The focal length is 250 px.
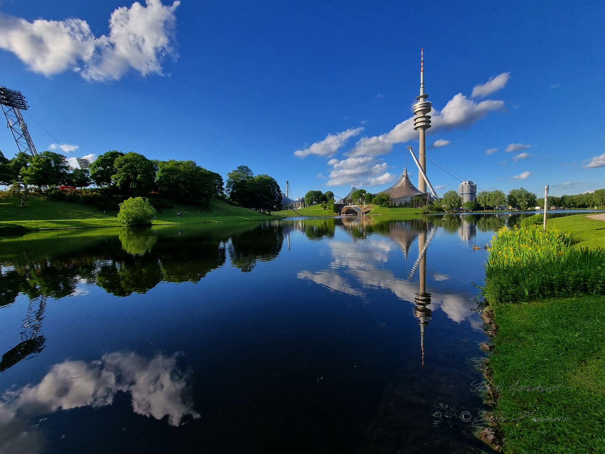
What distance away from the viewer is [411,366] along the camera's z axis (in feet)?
17.9

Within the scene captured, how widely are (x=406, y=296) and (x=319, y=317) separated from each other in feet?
12.6

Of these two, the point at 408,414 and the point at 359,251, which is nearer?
the point at 408,414

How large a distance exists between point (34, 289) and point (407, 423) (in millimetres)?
16322

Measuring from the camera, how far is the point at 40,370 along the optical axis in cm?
581

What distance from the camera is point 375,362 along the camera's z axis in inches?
223

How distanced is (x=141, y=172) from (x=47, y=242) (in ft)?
145

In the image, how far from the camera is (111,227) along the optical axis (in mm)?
48562

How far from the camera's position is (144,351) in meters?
6.50

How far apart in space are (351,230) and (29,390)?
121 ft

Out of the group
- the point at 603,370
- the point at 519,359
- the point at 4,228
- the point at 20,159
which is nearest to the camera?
the point at 603,370

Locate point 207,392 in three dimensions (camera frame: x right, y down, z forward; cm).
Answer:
(-188, 327, 491)

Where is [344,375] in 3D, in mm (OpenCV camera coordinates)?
(895, 3169, 5305)

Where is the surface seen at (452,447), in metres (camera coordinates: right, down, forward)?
(2.19, 3.21, 3.61)

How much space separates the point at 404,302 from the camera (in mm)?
9211

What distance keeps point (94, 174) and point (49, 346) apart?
7907 cm

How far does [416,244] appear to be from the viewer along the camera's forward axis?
76.2ft

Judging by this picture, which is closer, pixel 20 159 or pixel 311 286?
pixel 311 286

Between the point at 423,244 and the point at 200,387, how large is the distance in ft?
74.6

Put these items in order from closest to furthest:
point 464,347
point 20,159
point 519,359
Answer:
1. point 519,359
2. point 464,347
3. point 20,159

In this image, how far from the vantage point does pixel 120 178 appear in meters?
65.4

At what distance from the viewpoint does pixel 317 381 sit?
512 centimetres

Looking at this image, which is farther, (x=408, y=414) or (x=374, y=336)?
(x=374, y=336)
